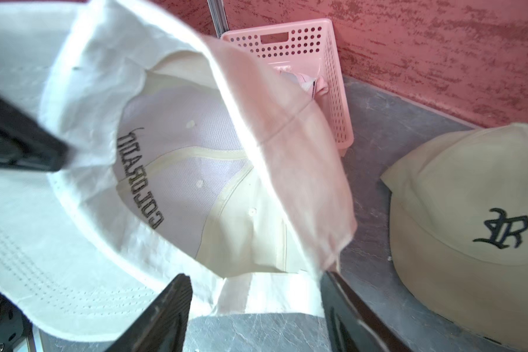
Should the hand be moved left or right to match up with the cap @ column 463, row 185?
Answer: Right.
